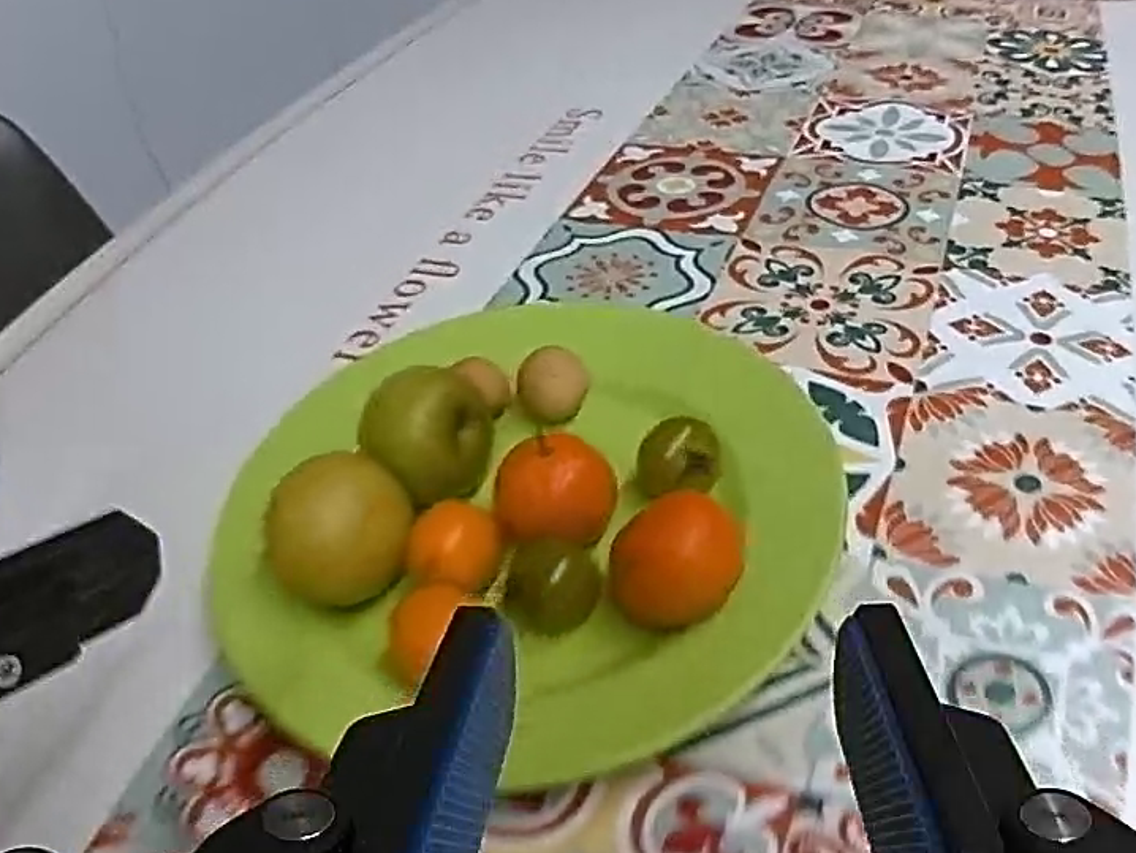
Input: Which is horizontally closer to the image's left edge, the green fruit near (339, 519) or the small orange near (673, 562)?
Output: The green fruit.
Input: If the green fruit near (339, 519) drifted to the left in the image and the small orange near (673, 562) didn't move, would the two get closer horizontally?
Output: No.
